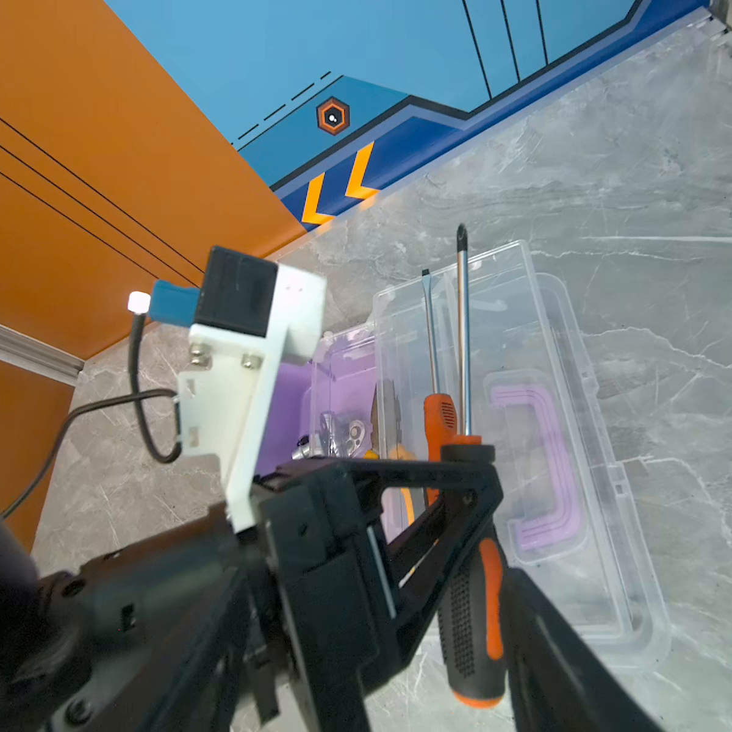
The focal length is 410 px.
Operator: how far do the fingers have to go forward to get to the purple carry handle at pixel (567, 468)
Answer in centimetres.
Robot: Roughly 20.2 centimetres
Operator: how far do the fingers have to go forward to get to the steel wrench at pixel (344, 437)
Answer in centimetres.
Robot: Roughly 29.4 centimetres
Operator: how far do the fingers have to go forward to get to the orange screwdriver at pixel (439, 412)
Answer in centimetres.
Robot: Roughly 16.2 centimetres
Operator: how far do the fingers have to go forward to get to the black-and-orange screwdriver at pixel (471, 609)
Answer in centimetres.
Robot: Roughly 3.9 centimetres
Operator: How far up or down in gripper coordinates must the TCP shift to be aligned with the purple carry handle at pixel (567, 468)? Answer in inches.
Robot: Down by 5.7 inches
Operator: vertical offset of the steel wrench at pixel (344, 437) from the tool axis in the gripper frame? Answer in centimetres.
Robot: Down by 18.4 centimetres
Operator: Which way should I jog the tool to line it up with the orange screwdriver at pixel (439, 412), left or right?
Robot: Right
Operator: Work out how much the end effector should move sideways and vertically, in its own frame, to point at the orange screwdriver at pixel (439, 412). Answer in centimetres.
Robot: Right by 4.7 centimetres / down by 6.5 centimetres
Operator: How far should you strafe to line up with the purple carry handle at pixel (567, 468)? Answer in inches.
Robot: Right by 6.5 inches
